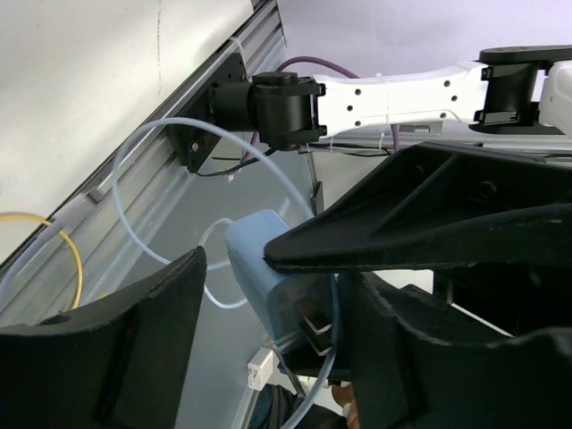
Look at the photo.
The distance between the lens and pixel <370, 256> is one hundred seven millimetres.
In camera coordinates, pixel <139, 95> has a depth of three hundred fifty-six millimetres.
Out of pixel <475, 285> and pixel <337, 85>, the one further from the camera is pixel <337, 85>.
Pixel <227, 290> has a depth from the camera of five hundred sixty-two millimetres.
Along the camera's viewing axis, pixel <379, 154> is seven hundred forty millimetres out.
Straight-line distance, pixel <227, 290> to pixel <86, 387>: five hundred eleven millimetres.
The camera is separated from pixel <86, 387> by sixty-one millimetres.
